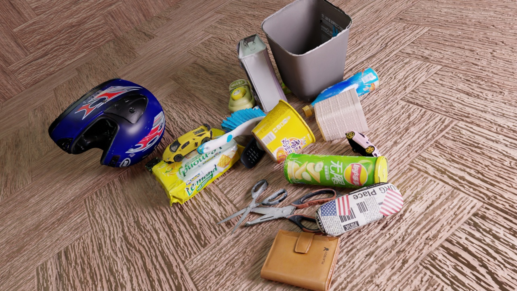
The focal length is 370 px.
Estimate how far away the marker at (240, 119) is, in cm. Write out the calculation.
Edge pixels: (221, 126), (260, 109)
Real size across the line of sight: about 13.2 cm
Apparent size = sqrt((260 - 221)^2 + (126 - 109)^2) = 43 px
Depth = focal length * real size / apparent size = 370 * 13.2 / 43 = 113.6 cm
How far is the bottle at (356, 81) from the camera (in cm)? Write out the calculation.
Edge pixels: (302, 109), (377, 75)
Real size across the line of sight: about 22.5 cm
Apparent size = sqrt((377 - 302)^2 + (109 - 75)^2) = 82 px
Depth = focal length * real size / apparent size = 370 * 22.5 / 82 = 101.5 cm
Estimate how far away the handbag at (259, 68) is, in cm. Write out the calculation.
Edge pixels: (246, 37), (273, 107)
Real size across the line of sight: about 23.0 cm
Apparent size = sqrt((273 - 246)^2 + (107 - 37)^2) = 75 px
Depth = focal length * real size / apparent size = 370 * 23.0 / 75 = 113.5 cm
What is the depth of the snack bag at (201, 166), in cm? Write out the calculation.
Edge pixels: (169, 204), (243, 147)
Real size across the line of sight: about 25.4 cm
Apparent size = sqrt((243 - 169)^2 + (204 - 147)^2) = 93 px
Depth = focal length * real size / apparent size = 370 * 25.4 / 93 = 101.1 cm
